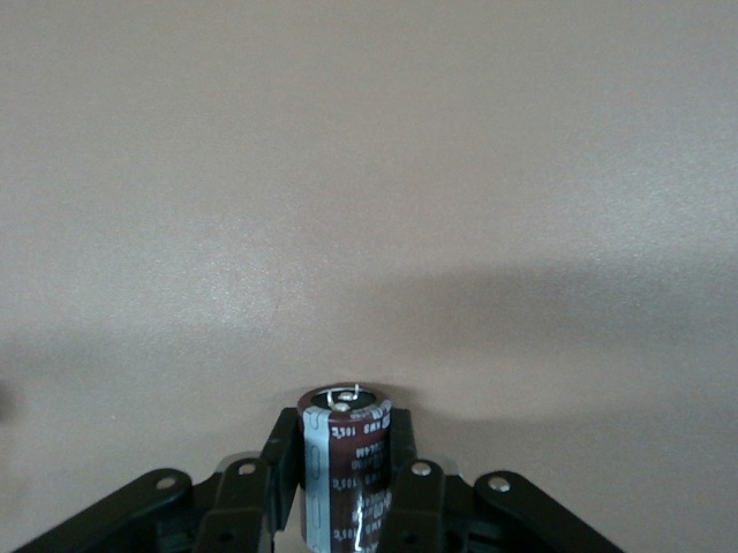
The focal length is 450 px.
Does the spot at pixel (x=697, y=425) appear closer to the camera than the capacitor located at (x=345, y=460) in this picture? (Y/N)
N.
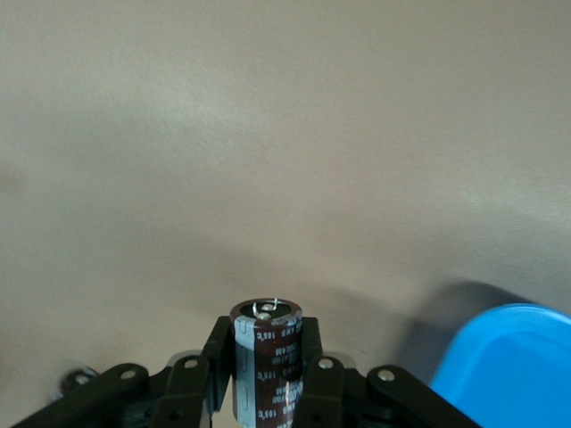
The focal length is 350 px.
Does the capacitor located at (x=267, y=358) appear closer to the camera than the spot at pixel (x=48, y=152) in this picture? (Y/N)
Y.
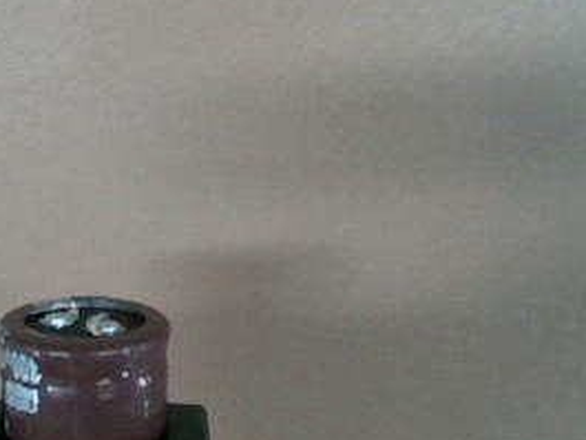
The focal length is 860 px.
Does the spot at pixel (x=279, y=215) appear closer to the camera than the spot at pixel (x=118, y=388) in this picture? (Y/N)
N.
